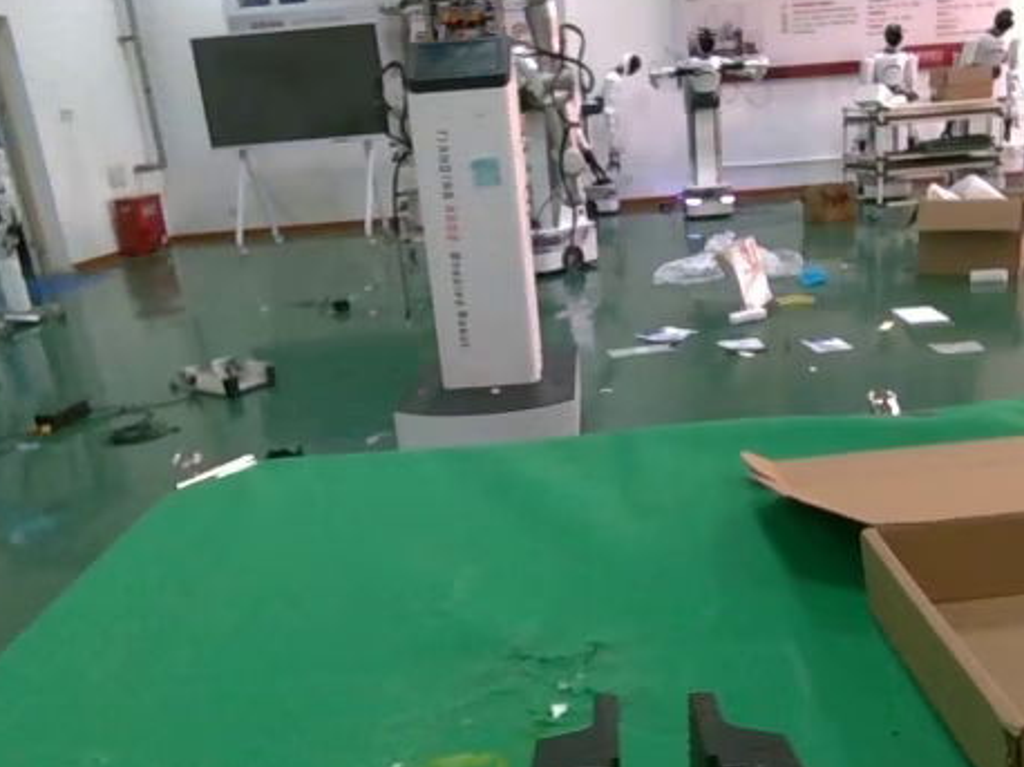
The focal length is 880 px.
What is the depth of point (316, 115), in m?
6.16
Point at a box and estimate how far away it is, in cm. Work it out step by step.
Pixel: (962, 81)
Edges: (931, 84), (993, 84)
Apparent size = 993 − 931 = 62 px
Actual size ≈ 39.2 cm
Distance = focal length × actual size ÷ apparent size = 880 × 39.2 ÷ 62 = 556.4 cm
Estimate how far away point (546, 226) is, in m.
4.88
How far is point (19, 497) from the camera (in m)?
2.75
